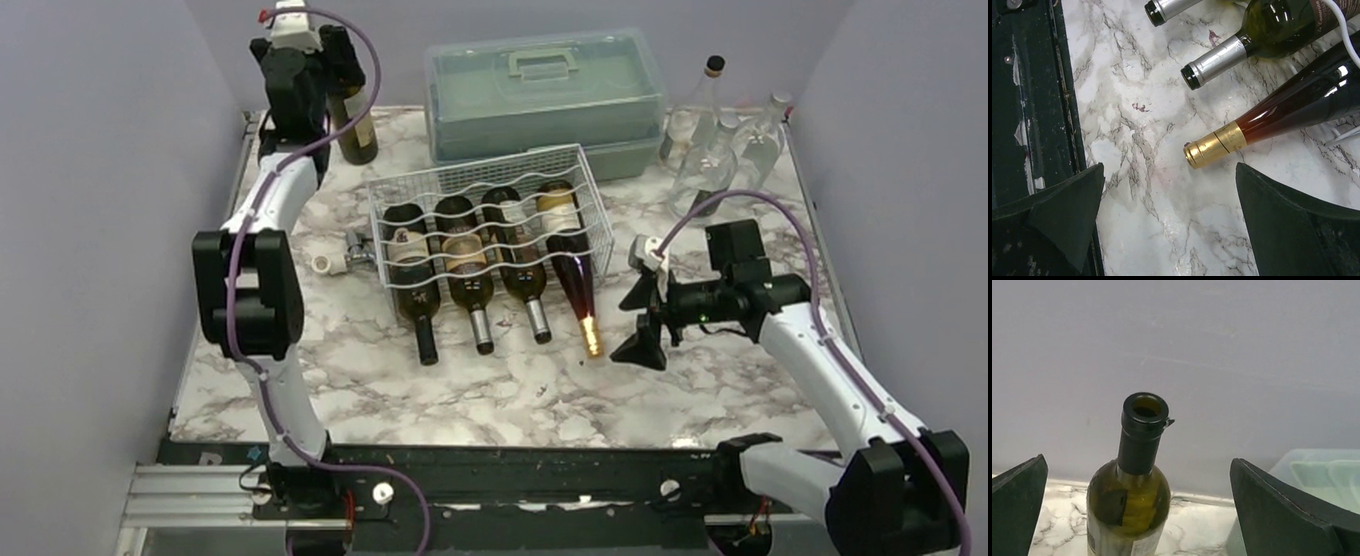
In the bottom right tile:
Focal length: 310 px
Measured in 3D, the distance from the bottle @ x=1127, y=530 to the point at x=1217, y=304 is 21.6 cm.
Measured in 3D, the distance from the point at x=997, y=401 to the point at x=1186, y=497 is 30.8 cm.
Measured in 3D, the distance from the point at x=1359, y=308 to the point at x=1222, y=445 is 21.6 cm.
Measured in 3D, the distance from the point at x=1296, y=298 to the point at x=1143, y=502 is 22.6 cm.
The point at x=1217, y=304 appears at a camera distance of 29.5 cm.
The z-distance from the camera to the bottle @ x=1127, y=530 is 24.7 cm.
